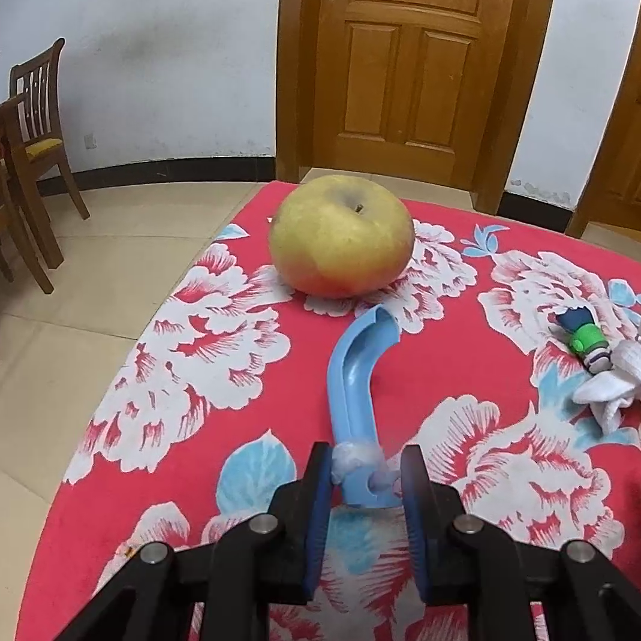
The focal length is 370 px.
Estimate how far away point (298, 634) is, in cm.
10.0
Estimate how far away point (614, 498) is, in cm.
14.1
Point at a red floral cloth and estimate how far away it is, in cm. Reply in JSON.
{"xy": [213, 411], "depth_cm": 15.4}
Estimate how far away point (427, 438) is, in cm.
15.7
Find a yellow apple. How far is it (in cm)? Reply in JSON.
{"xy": [340, 235], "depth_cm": 16.3}
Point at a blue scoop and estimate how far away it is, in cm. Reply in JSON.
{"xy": [373, 333], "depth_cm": 14.6}
